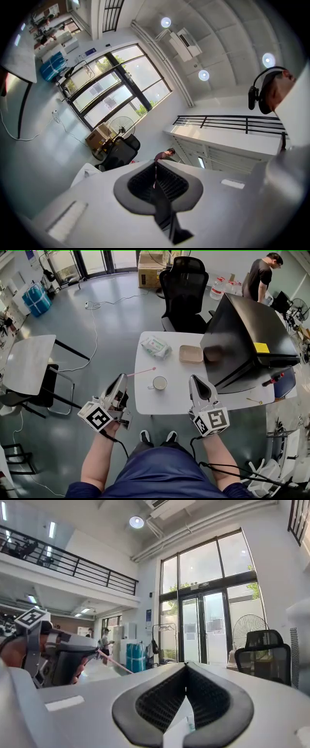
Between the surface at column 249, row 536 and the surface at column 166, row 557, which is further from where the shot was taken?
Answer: the surface at column 166, row 557
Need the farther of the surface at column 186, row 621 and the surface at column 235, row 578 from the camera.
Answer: the surface at column 186, row 621
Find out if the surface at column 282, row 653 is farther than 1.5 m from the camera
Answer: no
